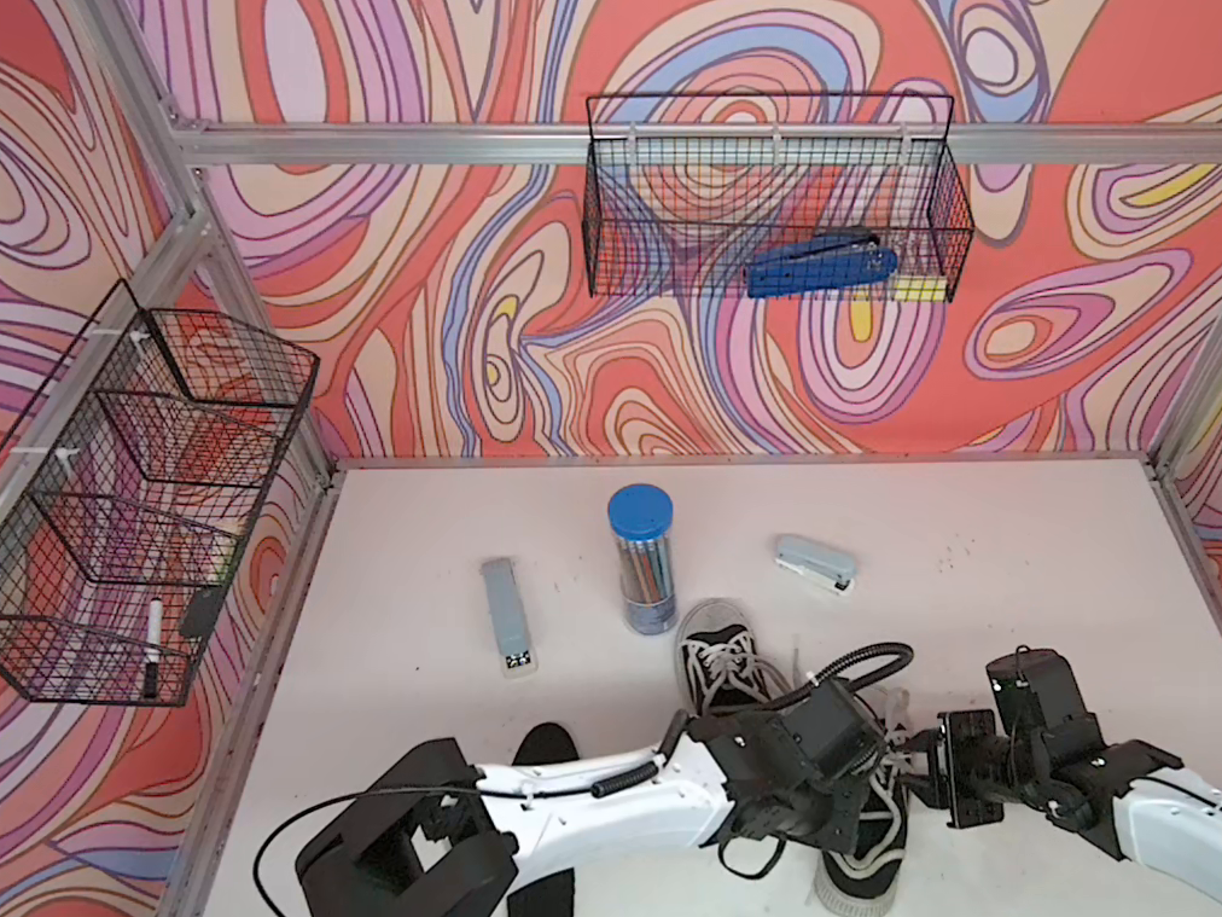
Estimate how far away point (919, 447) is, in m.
1.258
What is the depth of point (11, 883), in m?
0.717
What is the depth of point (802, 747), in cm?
65.7
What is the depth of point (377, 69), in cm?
87.6
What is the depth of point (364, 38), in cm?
85.1
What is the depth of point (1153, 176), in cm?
96.5
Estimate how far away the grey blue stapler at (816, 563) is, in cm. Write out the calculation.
True span ~ 11.3 cm
Opposite edges: (774, 542), (858, 584)
Apparent span = sqrt((858 - 774)**2 + (584 - 542)**2) = 94 px
Focal length ~ 880 px
Distance from the camera = focal length * true span / apparent span = 880 * 11.3 / 94 = 105.8 cm
